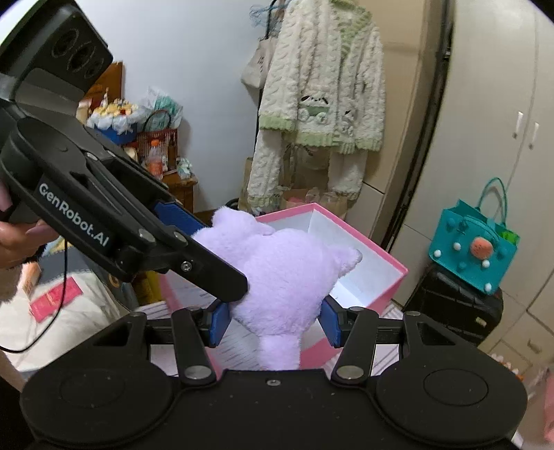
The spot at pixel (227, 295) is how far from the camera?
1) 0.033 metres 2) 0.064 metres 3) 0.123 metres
3) 0.123 metres
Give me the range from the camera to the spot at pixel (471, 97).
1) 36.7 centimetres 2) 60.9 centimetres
2) 60.9 centimetres
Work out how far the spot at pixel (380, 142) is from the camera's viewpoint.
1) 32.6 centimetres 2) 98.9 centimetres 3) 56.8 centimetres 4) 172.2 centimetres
2) 98.9 centimetres
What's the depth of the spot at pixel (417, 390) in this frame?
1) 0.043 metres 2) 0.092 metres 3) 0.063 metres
1) 0.043 metres
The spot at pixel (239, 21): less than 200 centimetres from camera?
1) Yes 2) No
1) Yes
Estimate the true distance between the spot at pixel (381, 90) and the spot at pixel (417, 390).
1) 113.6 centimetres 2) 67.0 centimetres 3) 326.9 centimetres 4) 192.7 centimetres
1) 113.6 centimetres
